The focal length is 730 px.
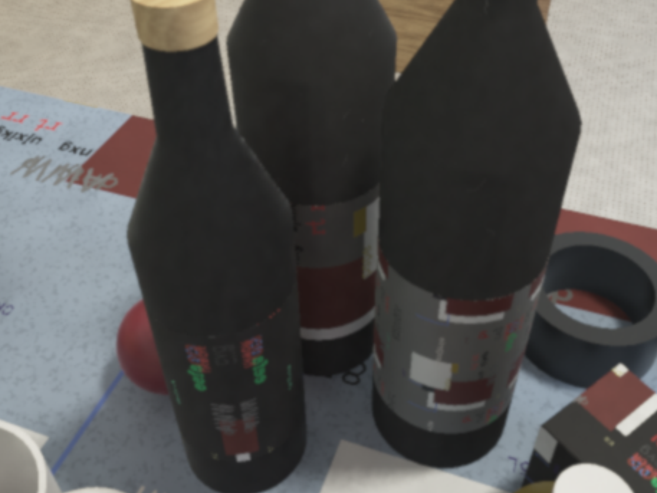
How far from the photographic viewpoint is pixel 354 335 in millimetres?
481

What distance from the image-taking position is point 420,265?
33.9cm

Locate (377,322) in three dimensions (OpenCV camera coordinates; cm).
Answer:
(2.8, 4.2, 41.0)

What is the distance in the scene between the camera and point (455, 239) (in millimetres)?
318

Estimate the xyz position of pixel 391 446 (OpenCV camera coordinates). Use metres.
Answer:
(0.040, 0.124, 0.462)

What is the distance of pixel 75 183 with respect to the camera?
0.654 m

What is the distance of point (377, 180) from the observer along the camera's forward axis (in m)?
0.402

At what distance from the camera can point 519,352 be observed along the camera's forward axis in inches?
15.60

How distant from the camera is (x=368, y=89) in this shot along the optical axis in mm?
353

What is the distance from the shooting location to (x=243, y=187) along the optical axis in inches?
12.08

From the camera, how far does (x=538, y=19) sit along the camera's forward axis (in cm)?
27.8
